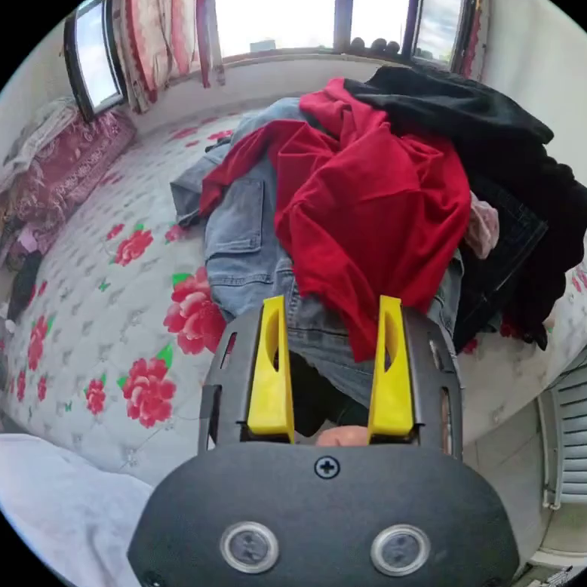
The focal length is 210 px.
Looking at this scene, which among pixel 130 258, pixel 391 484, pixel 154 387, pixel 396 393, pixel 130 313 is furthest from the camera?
pixel 130 258

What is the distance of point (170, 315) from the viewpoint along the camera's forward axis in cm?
40.4

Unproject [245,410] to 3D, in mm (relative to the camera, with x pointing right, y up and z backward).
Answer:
(-17, -39, -64)

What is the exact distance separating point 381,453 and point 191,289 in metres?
0.464

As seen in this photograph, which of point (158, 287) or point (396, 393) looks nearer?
point (396, 393)

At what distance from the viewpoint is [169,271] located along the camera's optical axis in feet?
1.528

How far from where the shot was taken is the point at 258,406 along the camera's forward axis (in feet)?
0.213

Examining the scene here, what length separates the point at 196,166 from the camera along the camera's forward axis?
495 mm

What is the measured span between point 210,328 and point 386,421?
0.379 meters

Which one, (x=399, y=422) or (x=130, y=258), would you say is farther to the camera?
(x=130, y=258)

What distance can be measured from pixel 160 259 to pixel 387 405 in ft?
1.939

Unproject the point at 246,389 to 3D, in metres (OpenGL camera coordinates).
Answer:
(-0.017, -0.034, -0.070)

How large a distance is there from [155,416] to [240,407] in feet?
1.255

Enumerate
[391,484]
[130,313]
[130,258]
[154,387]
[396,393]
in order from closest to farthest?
[391,484]
[396,393]
[154,387]
[130,313]
[130,258]

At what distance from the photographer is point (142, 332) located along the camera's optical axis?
391 millimetres

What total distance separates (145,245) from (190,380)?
43.2 cm

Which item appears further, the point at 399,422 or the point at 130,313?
the point at 130,313

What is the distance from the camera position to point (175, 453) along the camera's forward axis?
268mm

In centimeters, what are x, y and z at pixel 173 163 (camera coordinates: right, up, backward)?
(-58.1, 61.5, -81.9)

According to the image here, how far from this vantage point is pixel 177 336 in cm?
38.0

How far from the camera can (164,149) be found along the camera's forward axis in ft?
3.161

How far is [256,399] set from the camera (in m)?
0.067

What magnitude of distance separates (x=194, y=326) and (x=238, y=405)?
0.368 m
